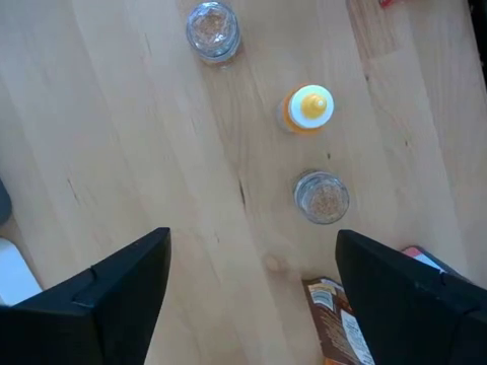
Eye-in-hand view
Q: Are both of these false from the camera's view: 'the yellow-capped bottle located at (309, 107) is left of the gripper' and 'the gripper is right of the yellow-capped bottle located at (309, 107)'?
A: yes
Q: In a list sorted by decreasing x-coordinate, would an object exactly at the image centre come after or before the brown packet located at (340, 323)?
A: after
